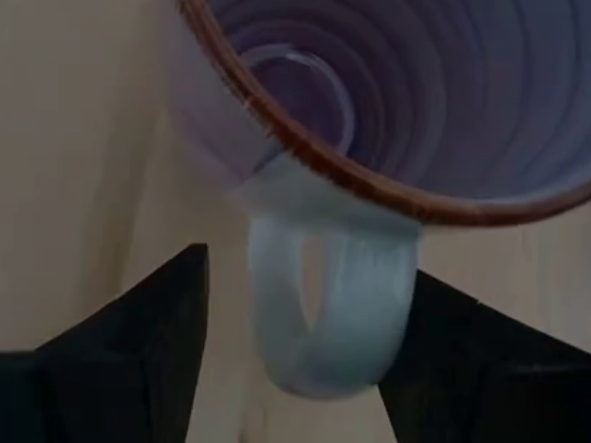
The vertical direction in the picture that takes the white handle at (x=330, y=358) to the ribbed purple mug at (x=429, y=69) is up.
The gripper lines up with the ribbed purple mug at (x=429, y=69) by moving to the right.
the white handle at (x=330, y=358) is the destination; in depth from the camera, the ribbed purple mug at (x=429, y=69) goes closer
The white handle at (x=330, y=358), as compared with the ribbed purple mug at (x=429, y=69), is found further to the left in the image.
